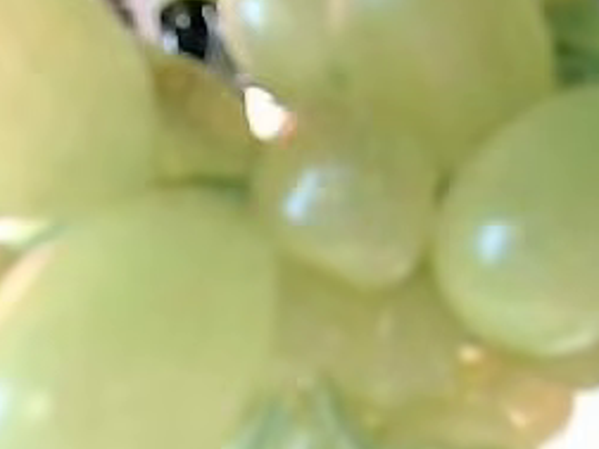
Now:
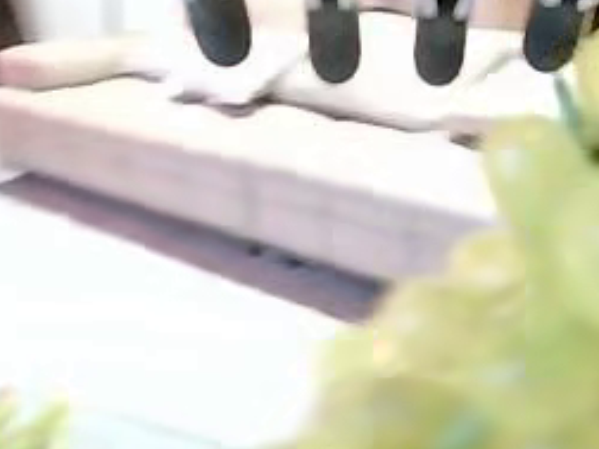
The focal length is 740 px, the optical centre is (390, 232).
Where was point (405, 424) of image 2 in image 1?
moved
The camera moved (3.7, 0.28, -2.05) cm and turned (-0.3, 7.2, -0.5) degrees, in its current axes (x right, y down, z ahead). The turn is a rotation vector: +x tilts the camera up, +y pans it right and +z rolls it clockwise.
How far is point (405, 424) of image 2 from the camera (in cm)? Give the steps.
Same point in image 1: it moved, so can't triangulate
Depth by eye: about 8.4 cm
